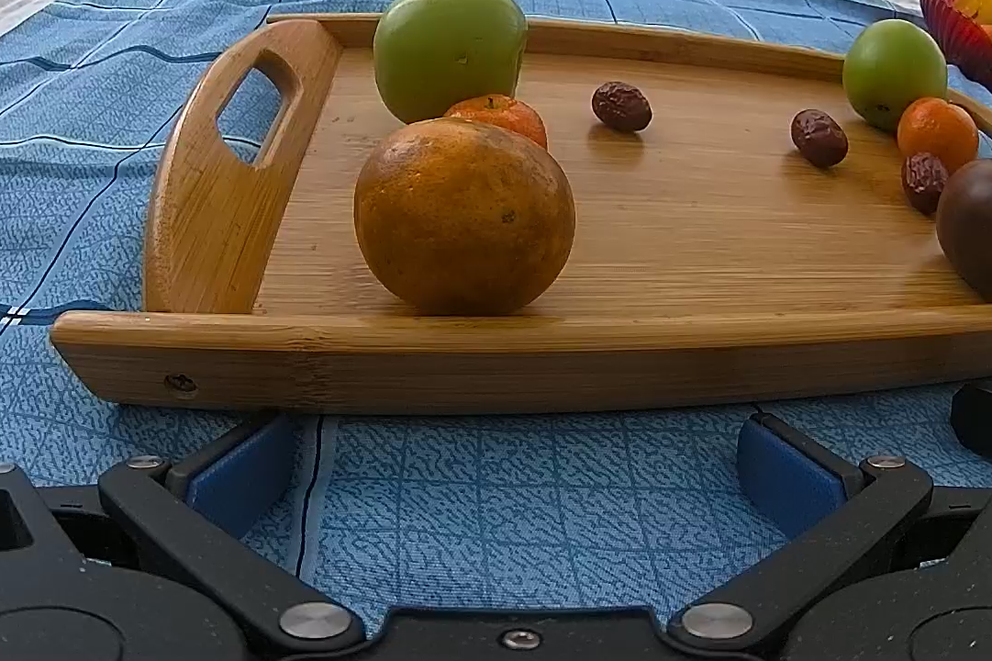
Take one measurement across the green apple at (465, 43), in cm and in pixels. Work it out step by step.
Real size ~ 5.6 cm
Edge pixels: (373, 61), (525, 32)
Apparent size = sqrt((525 - 373)**2 + (61 - 32)**2) = 155 px
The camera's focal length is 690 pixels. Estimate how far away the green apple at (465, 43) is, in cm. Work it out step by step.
Depth = focal length * real size / apparent size = 690 * 5.6 / 155 = 24.9 cm
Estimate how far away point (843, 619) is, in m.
0.06
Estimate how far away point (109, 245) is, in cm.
19.2
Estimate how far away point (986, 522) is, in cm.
6.7
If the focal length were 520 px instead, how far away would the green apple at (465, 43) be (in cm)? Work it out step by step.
Depth = focal length * real size / apparent size = 520 * 5.6 / 155 = 18.8 cm
